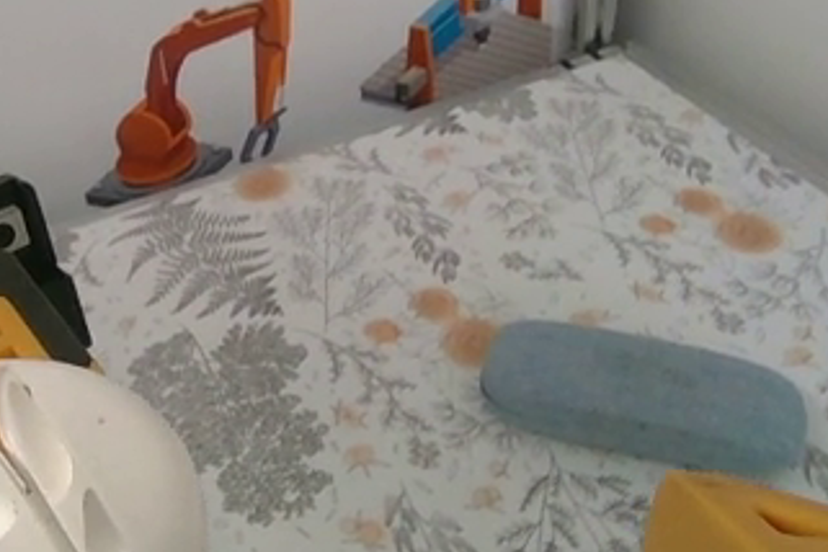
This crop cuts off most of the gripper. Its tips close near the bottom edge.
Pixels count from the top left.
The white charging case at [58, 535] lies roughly 2.3 inches from the fingertips.
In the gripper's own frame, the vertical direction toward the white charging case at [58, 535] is down.
